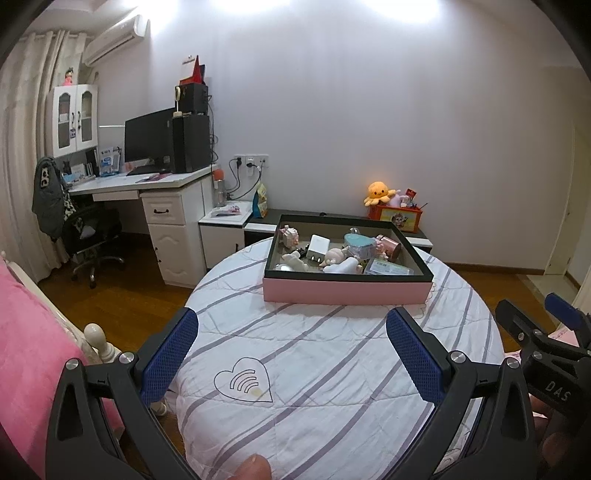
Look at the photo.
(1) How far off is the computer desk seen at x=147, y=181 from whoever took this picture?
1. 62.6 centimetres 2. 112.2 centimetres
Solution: 2
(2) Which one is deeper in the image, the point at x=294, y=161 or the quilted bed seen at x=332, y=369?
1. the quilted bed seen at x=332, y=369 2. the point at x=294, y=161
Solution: 2
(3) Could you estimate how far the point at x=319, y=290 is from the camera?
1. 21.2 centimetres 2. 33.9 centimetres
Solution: 2
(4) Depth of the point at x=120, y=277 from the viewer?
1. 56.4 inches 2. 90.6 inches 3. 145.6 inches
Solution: 1
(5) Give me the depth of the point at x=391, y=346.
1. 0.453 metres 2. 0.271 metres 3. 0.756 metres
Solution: 2
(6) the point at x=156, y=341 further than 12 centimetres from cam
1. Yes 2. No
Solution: 2
